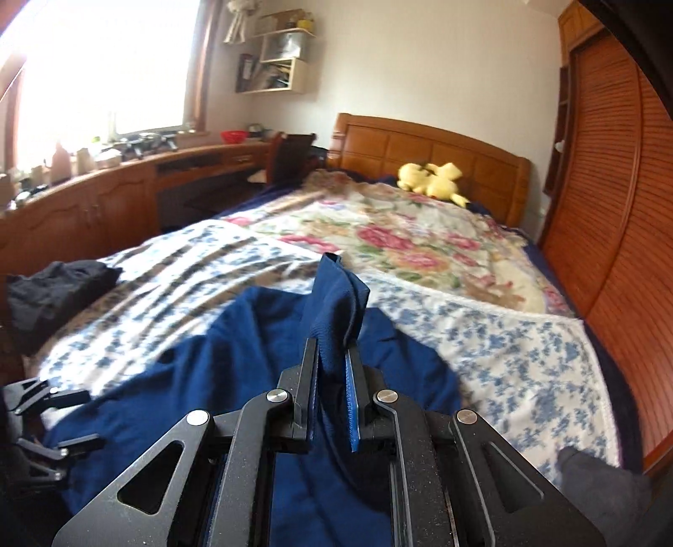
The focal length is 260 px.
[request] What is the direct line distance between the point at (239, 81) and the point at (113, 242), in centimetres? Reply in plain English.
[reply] approx 162.8 cm
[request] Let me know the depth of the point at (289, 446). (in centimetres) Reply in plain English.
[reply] Around 6.8 cm.
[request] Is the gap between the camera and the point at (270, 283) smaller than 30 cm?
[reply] no
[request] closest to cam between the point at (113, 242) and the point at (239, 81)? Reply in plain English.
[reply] The point at (113, 242) is closer to the camera.
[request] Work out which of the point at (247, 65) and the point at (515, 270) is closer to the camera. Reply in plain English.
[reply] The point at (515, 270) is in front.
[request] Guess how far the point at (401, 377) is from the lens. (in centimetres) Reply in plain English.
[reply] 39.5 cm.
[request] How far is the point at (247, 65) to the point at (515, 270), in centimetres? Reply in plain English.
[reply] The distance is about 230.5 cm.
